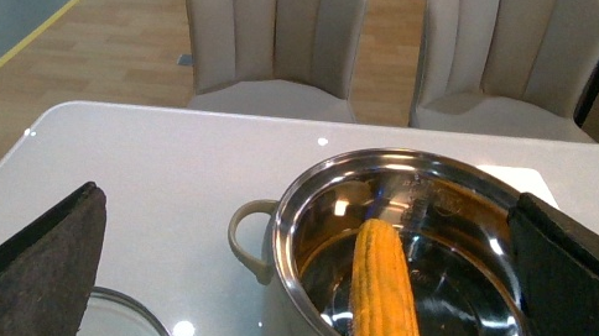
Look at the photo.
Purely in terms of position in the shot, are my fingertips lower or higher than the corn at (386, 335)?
The fingertips are higher in the shot.
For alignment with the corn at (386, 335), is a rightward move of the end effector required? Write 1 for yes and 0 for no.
1
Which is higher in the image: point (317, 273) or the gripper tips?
The gripper tips are higher in the image.
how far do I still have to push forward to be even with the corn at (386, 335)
That'd be 14 centimetres.
